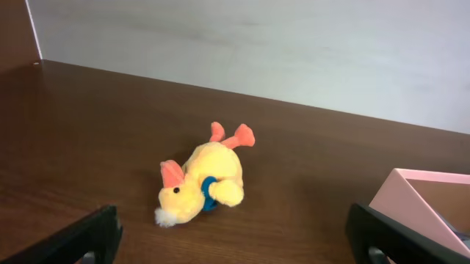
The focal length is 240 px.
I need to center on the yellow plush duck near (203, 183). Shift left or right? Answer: left
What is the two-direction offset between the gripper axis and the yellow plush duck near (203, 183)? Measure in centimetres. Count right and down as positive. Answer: -3.7, 9.8
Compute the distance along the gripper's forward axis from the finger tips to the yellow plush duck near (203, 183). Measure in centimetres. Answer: 14.5
